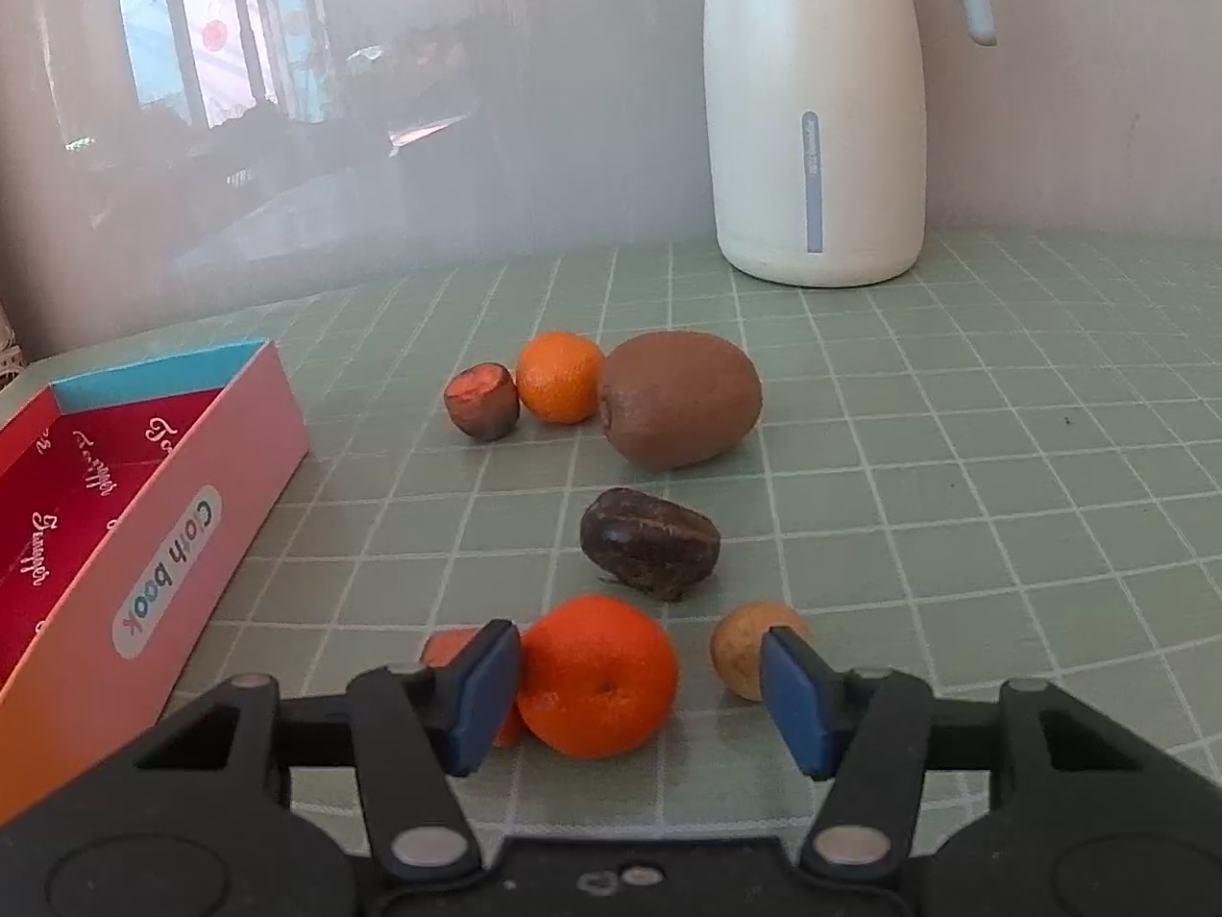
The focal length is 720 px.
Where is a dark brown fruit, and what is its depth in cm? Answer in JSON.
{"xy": [657, 546], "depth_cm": 19.4}
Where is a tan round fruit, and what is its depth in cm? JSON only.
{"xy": [737, 636], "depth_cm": 16.7}
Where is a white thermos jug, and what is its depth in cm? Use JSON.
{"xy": [812, 46], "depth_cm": 31.5}
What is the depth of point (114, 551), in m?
0.17
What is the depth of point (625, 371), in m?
0.25
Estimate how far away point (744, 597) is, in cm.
21.3
